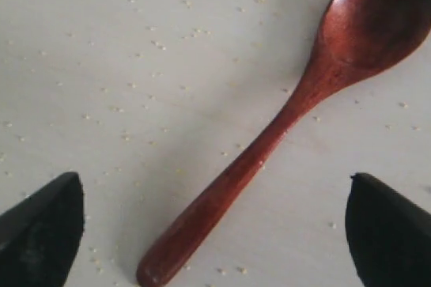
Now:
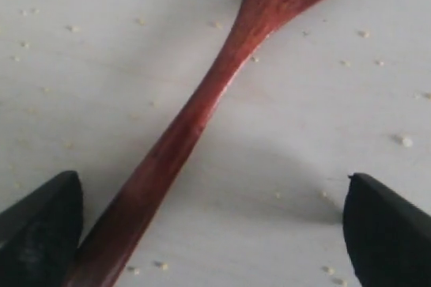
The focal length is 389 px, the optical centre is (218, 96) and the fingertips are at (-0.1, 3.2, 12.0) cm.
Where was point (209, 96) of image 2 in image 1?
[272, 137]
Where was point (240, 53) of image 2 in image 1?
[298, 109]
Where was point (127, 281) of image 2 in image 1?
[215, 278]
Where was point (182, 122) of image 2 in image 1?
[250, 153]
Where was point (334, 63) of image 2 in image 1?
[379, 126]
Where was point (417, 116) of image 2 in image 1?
out of view
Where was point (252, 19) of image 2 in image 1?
[310, 86]
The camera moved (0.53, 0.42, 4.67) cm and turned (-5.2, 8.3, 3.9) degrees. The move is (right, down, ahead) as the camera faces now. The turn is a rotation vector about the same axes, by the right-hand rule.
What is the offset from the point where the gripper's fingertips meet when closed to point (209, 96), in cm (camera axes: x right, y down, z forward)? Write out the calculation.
Match in image 1: (272, 137)
Lens distortion: small
Corrected for the turn = (272, 137) rotated by (5.2, -8.3, -3.9) degrees = (217, 99)
Shift in x = 217 - 209 = 8 px, too small to triangulate
Estimated depth ≈ 12.2 cm
Right of the camera = (x - centre x) × depth / focal length = (209 - 218) × 12.2 / 389 = -0.3 cm
Down from the camera = (y - centre y) × depth / focal length = (96 - 96) × 12.2 / 389 = 0.0 cm
From the fingertips = (right, down, depth) - fingertips = (-0.3, 0.0, 12.2) - (-0.1, 3.2, 12.0) = (-0.2, -3.2, 0.2) cm
Between the fingers? no
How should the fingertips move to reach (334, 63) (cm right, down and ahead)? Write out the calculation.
Match in image 1: (379, 126)
Lens distortion: small
Corrected for the turn = (379, 126) rotated by (5.2, -8.3, -3.9) degrees = (317, 81)
Shift in y = 81 - 63 = 18 px
Pixels from centre = 81 - 96 = -15 px
Depth = (focal length × move down - pixels from centre × move ahead) / shift = (389 × 0.42 - (-15) × 4.67) / 18 = (163.38 - (-70.05)) / 18 = 233.43 / 18 = 13.0 cm
Right of the camera = (x - centre x) × depth / focal length = (334 - 218) × 13.0 / 389 = 3.9 cm
Down from the camera = (y - centre y) × depth / focal length = (63 - 96) × 13.0 / 389 = -1.1 cm
From the fingertips = (right, down, depth) - fingertips = (3.9, -1.1, 13.0) - (-0.1, 3.2, 12.0) = (4.0, -4.3, 1.0) cm
Between the fingers? no
